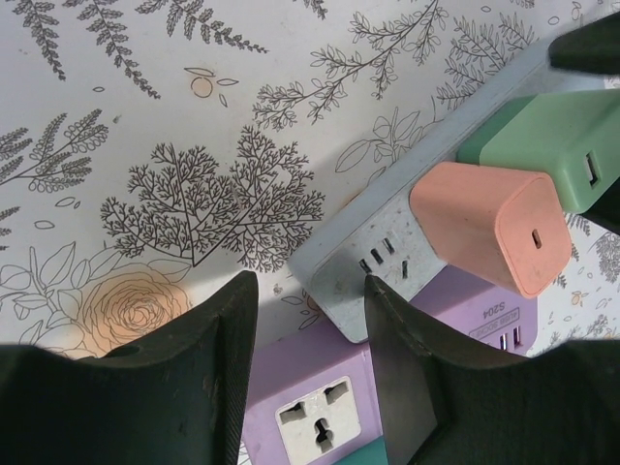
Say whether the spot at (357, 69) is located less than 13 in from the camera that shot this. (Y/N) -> Y.
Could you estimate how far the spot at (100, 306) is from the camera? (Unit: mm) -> 141
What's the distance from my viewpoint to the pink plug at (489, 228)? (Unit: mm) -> 116
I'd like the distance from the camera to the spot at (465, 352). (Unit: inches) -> 2.8
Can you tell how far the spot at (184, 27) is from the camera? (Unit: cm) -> 13.0
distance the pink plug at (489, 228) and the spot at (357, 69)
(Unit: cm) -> 8.7
